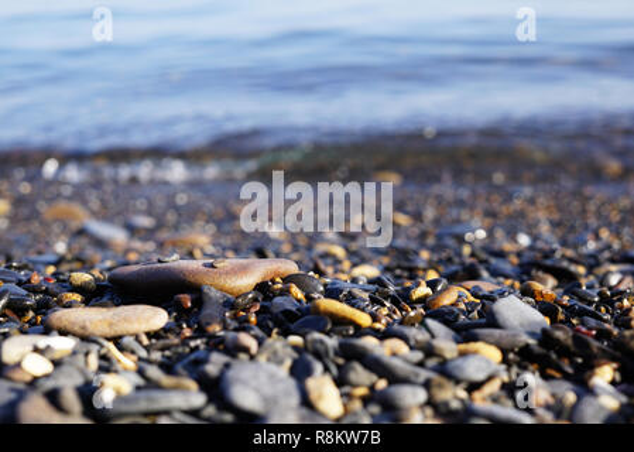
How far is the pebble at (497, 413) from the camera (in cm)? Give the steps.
Edges: (467, 406), (535, 422)
Actual span ~ 3.0 cm
Span in the image = sqrt((535 - 467)**2 + (422 - 406)**2) = 70 px
Focal length ~ 1090 px
Distance = focal length * actual span / span in the image = 1090 * 3.0 / 70 = 46.7 cm
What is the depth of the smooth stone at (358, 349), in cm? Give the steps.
Edges: (338, 349), (381, 349)
Actual span ~ 2.0 cm
Span in the image = 381 - 338 = 43 px
Distance = focal length * actual span / span in the image = 1090 * 2.0 / 43 = 50.7 cm
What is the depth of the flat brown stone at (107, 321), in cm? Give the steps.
Edges: (45, 323), (169, 319)
Actual span ~ 6.0 cm
Span in the image = sqrt((169 - 45)**2 + (323 - 319)**2) = 124 px
Distance = focal length * actual span / span in the image = 1090 * 6.0 / 124 = 52.7 cm
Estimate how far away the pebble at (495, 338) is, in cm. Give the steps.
Edges: (463, 333), (534, 343)
Actual span ~ 3.4 cm
Span in the image = sqrt((534 - 463)**2 + (343 - 333)**2) = 72 px
Distance = focal length * actual span / span in the image = 1090 * 3.4 / 72 = 51.5 cm
